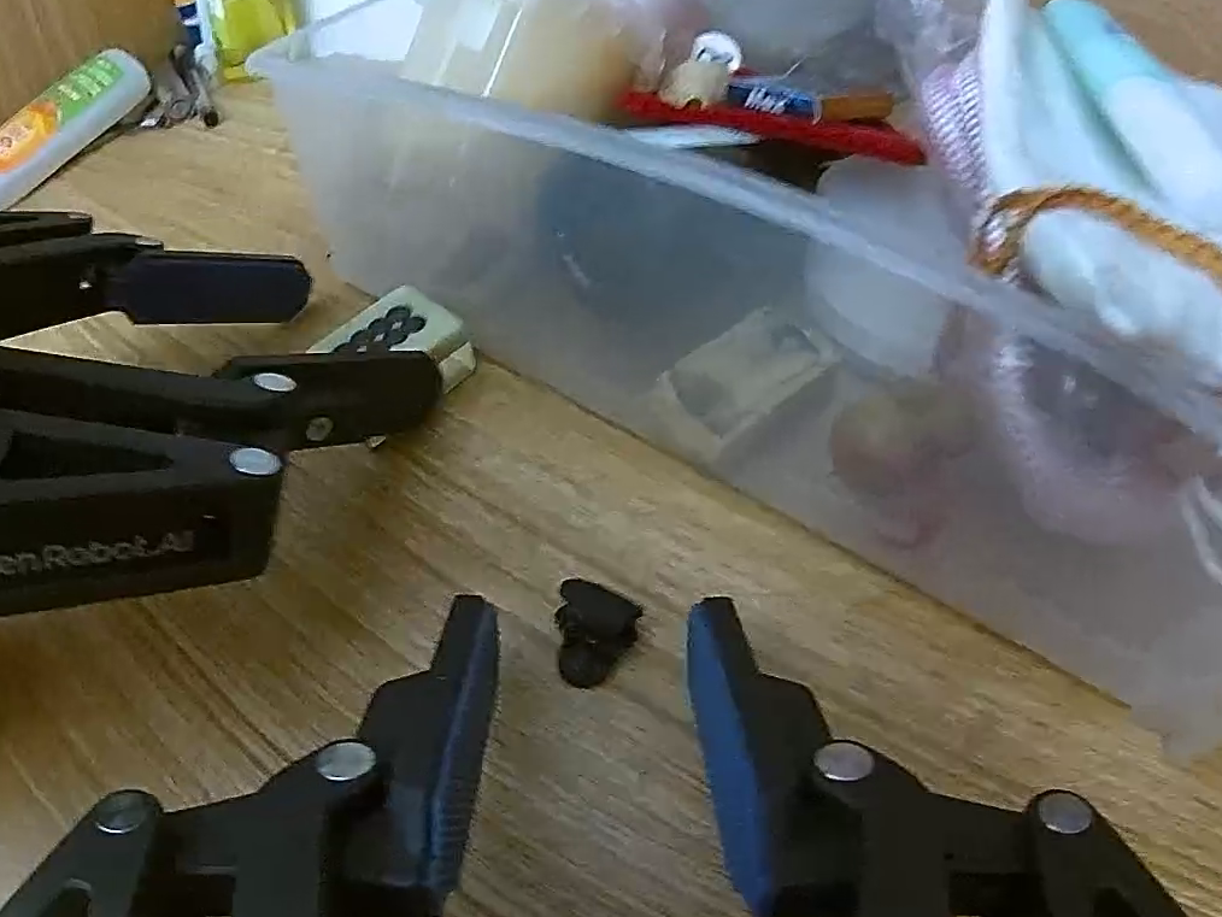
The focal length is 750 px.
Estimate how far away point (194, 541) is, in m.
0.09
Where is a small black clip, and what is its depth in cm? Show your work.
Position in the image: (592, 629)
Edge pixels: (584, 688), (604, 586)
Size in the image = √((604 − 584)² + (688 − 586)²) = 104 px
Real size ≈ 2.0 cm
Depth = focal length × real size ÷ size in the image = 750 × 2.0 ÷ 104 = 14.4 cm
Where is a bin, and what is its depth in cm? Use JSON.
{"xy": [957, 289], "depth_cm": 8.6}
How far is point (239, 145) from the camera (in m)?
0.28
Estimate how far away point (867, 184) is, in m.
0.16
